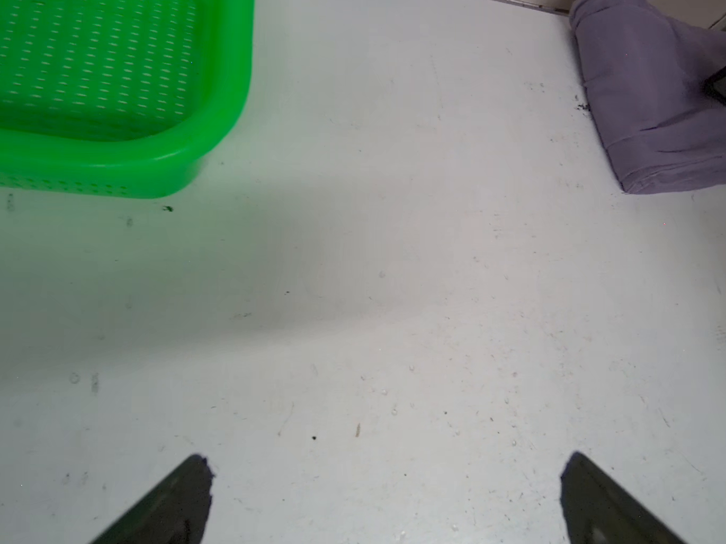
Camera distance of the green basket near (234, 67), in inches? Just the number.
7.3

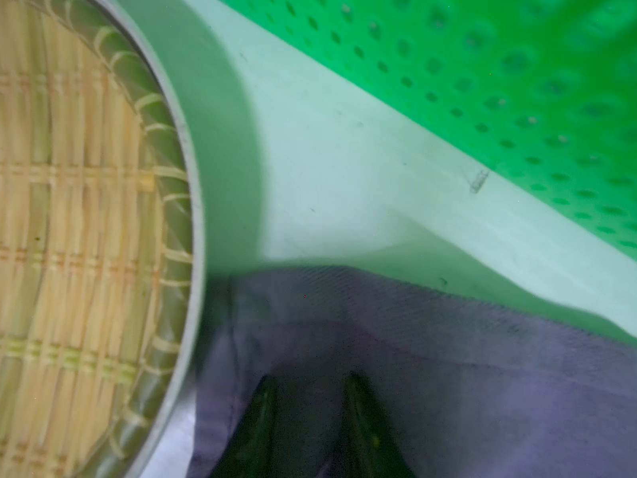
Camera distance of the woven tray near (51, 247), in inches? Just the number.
3.4

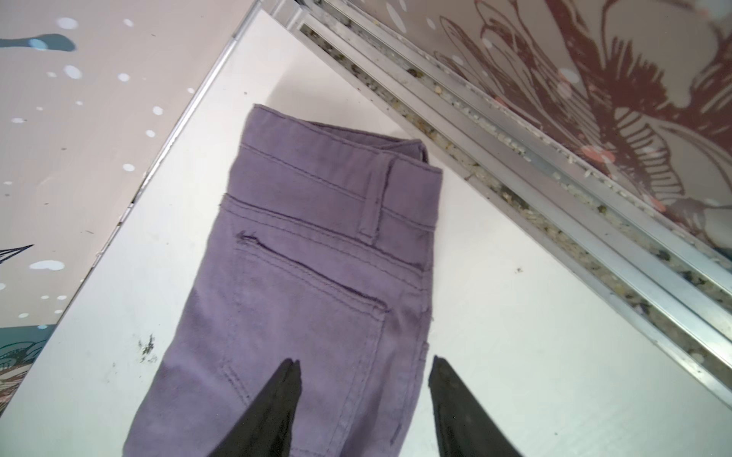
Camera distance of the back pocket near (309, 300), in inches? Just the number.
7.2

